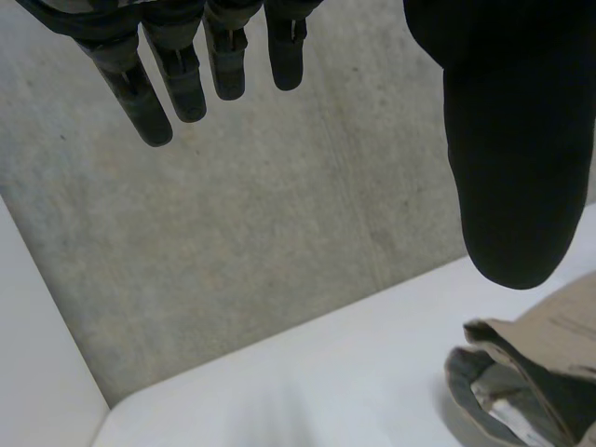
<question>Please report the distance between the lens and the surface at (279, 329). Use centimeters. No need to be exact.</question>
<answer>about 72 cm</answer>
<question>I want the one farther from the camera, the surface at (436, 250) or the surface at (22, 197).</question>
<answer>the surface at (436, 250)</answer>
<question>Find the distance between the surface at (182, 392) and the camera. Use centimeters. No need to be exact.</question>
<answer>about 62 cm</answer>
<question>Estimate how far from the lens the surface at (40, 134) is. Use centimeters. No need to be exact.</question>
<answer>about 60 cm</answer>
<question>How far into the scene is the surface at (319, 372), counting from the camera in centimeters? No need to be exact.</question>
<answer>about 54 cm</answer>
